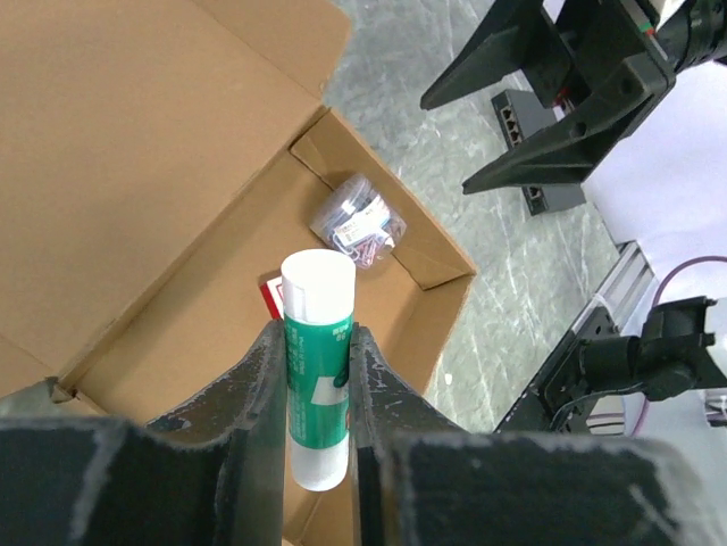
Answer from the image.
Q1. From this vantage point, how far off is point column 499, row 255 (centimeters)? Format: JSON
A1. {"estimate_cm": 55.4}

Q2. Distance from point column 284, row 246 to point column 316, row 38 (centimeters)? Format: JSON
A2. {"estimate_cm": 15.2}

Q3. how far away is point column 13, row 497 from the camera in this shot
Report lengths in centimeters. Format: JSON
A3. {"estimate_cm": 3.0}

